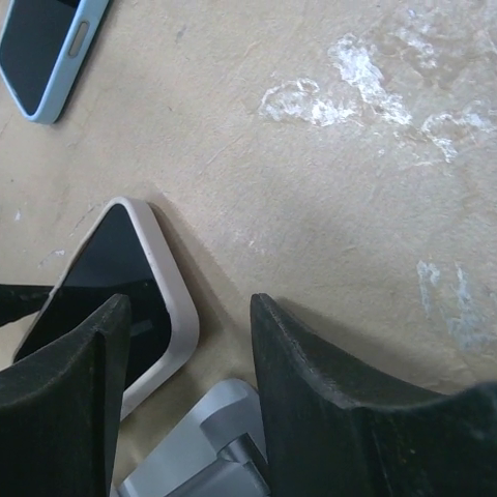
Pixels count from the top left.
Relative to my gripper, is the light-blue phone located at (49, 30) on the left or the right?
left
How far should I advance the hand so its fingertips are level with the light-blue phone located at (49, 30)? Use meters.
0.145 meters
